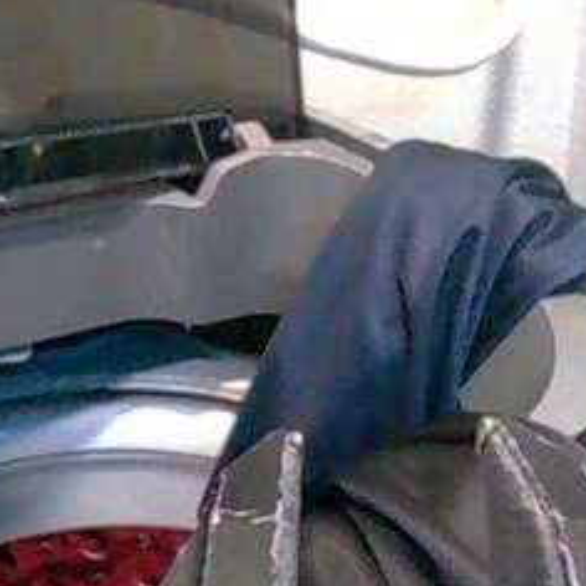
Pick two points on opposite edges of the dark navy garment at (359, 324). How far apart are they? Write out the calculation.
Real size ≈ 16.9 cm
Edge pixels: (244, 407), (560, 182)
Size in the image = sqrt((560 - 244)^2 + (407 - 182)^2) = 388 px
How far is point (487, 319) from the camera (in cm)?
39.2
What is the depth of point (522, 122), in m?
0.806
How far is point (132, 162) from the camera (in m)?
0.510
